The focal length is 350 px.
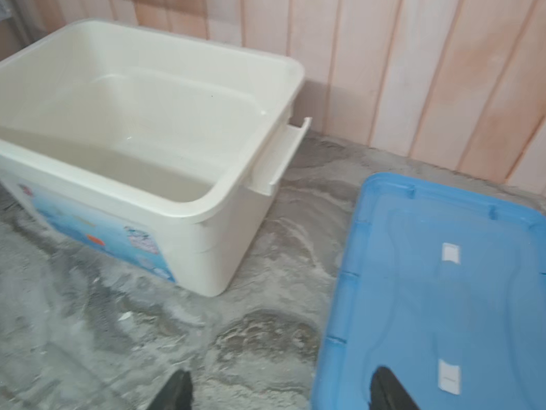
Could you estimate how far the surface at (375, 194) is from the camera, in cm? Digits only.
48.2
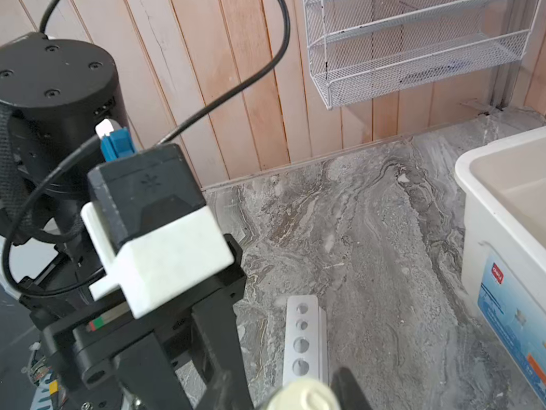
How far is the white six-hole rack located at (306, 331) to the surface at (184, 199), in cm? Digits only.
30.8
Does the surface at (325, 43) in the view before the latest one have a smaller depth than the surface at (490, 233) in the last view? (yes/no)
No
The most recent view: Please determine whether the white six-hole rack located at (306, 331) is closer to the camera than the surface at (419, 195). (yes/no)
Yes
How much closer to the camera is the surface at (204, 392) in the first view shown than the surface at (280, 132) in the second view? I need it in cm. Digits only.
37.0
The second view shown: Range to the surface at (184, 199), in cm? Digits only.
11.6
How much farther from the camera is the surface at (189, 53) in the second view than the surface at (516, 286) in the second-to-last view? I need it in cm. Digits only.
19.5
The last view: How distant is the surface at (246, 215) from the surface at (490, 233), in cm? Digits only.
37.9
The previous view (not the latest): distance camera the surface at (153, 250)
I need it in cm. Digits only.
33.9
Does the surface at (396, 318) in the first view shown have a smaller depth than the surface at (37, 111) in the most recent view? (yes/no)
No
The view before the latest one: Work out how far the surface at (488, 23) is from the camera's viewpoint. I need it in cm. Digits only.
38.7
